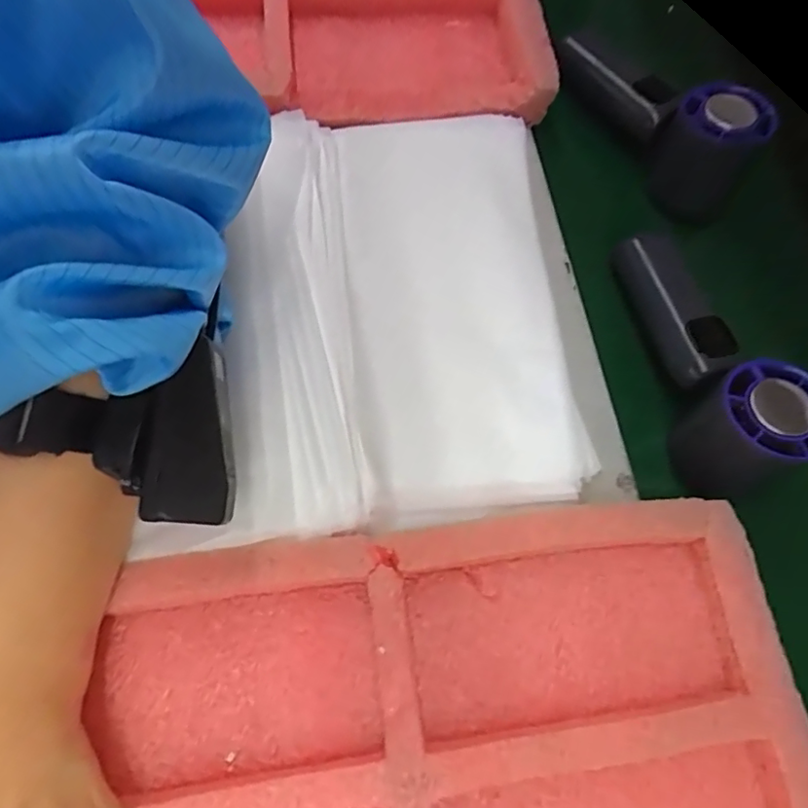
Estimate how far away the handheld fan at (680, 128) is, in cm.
36.3
